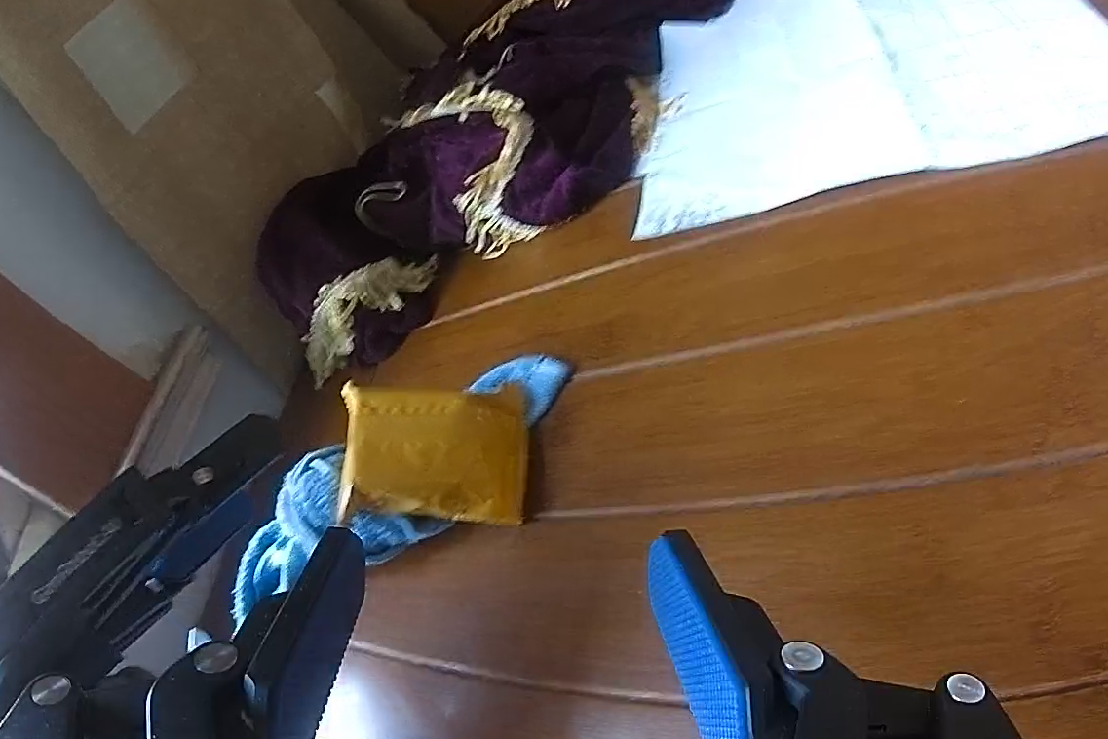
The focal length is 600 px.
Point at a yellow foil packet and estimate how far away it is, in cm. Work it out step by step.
Pixel: (439, 453)
Opposite edges: (345, 452), (527, 455)
Apparent span = √((527 − 345)² + (455 − 452)²) = 182 px
Real span ≈ 7.2 cm
Distance = focal length × real span / apparent span = 600 × 7.2 / 182 = 23.7 cm
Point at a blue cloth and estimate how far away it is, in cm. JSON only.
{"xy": [278, 555], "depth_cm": 27.4}
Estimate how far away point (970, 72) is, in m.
0.193
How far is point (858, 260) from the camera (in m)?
0.194
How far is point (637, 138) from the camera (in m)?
0.323
